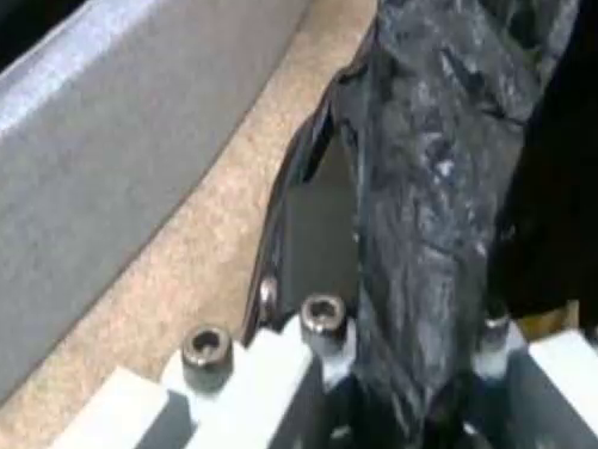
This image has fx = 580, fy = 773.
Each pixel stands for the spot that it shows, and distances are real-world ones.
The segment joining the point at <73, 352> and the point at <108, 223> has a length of 9.2 centimeters.
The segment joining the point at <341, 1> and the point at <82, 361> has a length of 48.4 centimeters.
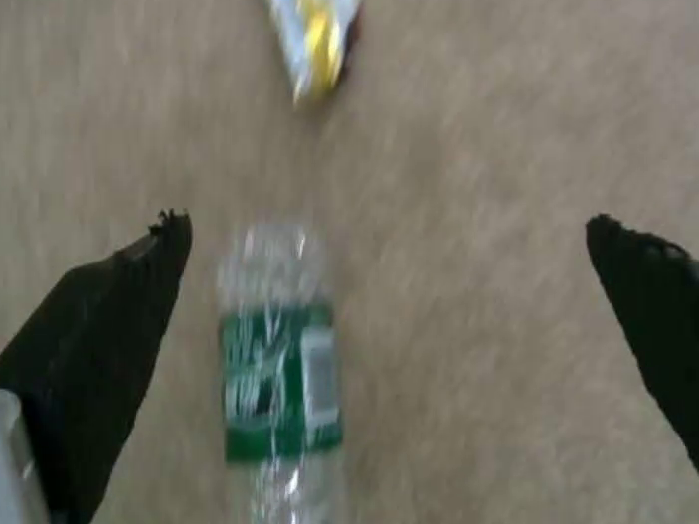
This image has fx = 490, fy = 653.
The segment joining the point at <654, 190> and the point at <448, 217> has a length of 17.9 centimeters.
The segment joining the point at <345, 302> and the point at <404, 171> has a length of 8.4 centimeters.
